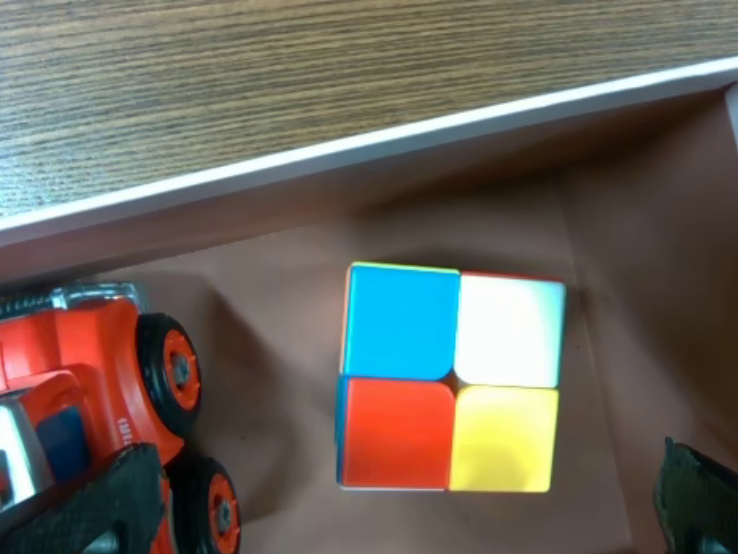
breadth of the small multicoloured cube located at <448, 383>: 50 millimeters.
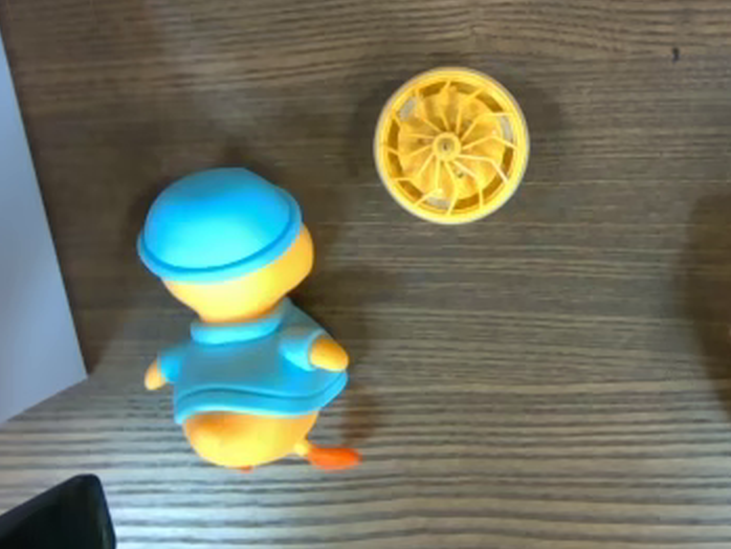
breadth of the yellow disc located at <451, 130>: 50 millimeters.
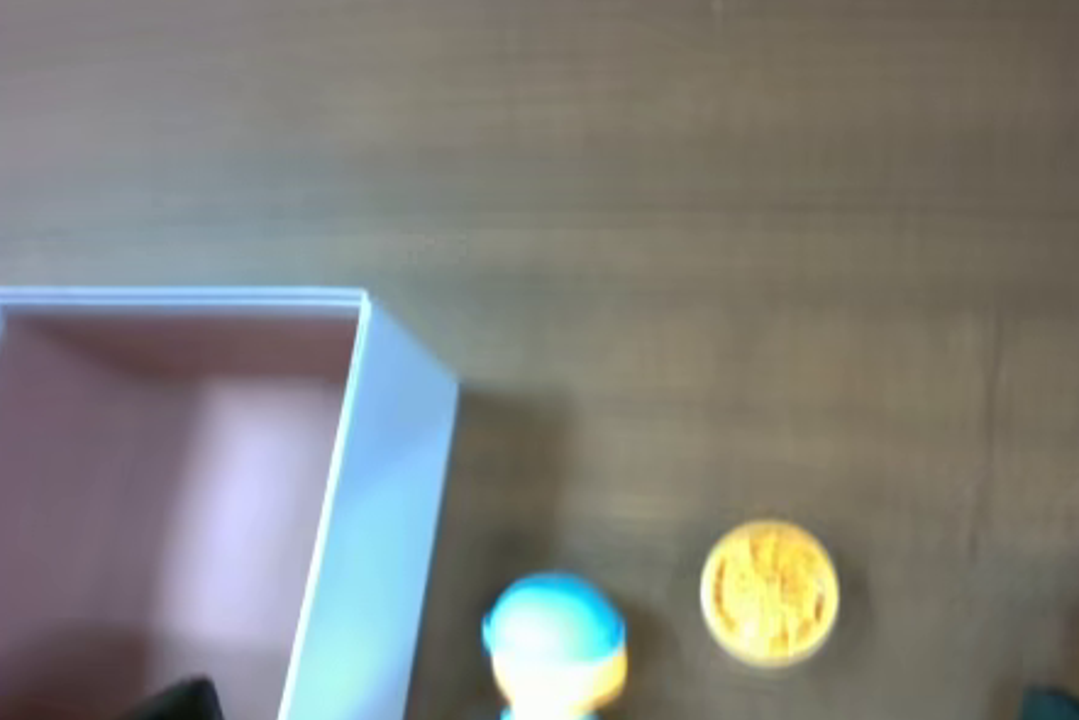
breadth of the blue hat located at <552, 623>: 33 millimeters.
